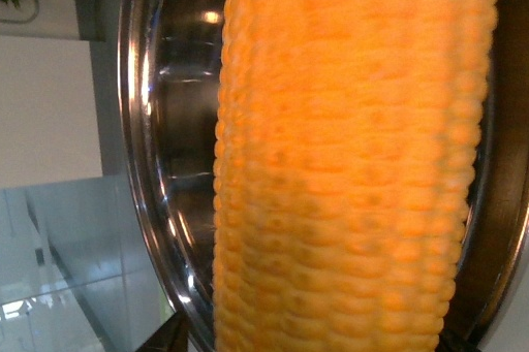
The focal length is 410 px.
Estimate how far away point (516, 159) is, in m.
0.080
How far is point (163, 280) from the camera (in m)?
0.249
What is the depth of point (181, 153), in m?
0.259
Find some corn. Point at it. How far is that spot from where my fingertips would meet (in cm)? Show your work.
Where the fingertips would meet: at (299, 328), depth ~ 10.0 cm
Corn: at (340, 242), depth ~ 7.0 cm
Forward = object depth - fingertip depth = 7.0 - 10.0 = -3.0 cm
Right of the fingertips ~ 0.5 cm
Down from the fingertips ~ -2.1 cm
Total distance = sqrt(forward**2 + right**2 + down**2) = sqrt((-3.0)**2 + 0.5**2 + (-2.1)**2) = 3.7 cm
